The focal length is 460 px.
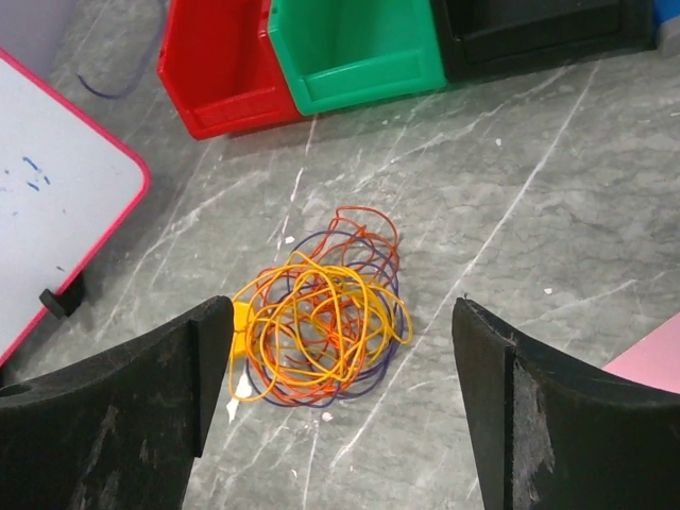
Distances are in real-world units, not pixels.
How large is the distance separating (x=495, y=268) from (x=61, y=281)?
0.415 metres

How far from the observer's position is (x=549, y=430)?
0.237 feet

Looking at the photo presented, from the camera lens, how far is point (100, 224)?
44.5 cm

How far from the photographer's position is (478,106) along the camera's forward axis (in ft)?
1.075

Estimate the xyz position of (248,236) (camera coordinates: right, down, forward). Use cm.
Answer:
(-8.0, -1.6, 40.7)

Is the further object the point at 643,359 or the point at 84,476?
the point at 643,359

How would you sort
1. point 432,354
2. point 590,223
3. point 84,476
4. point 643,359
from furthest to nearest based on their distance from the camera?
point 432,354
point 590,223
point 643,359
point 84,476

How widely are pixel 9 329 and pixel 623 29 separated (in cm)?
59.0

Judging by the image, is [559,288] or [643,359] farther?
[559,288]

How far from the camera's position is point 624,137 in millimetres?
274

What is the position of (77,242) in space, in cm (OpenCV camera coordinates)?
(-25.2, -1.2, 45.1)

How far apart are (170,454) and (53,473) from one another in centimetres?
4.1

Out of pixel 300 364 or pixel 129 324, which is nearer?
pixel 300 364

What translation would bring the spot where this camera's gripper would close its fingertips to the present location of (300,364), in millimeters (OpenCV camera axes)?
(-30, 64, 199)

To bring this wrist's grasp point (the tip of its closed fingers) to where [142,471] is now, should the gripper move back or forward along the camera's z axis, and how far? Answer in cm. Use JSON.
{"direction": "back", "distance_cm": 5.9}

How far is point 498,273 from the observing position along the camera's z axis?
0.958 feet

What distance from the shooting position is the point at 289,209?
39.1 cm

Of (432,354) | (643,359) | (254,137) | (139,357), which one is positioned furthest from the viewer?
(254,137)

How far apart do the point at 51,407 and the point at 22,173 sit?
1.444ft

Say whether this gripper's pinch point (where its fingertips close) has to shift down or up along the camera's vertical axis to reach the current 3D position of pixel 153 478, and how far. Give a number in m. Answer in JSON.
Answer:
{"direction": "down", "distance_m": 0.027}

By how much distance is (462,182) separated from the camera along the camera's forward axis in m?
0.320

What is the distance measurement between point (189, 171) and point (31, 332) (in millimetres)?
273

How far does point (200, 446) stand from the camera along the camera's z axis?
12.1cm

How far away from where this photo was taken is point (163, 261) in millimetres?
454

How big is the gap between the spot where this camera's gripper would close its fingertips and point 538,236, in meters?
0.187

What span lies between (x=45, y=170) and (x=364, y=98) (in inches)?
11.65

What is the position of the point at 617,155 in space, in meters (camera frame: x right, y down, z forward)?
(0.170, -0.061, 0.273)
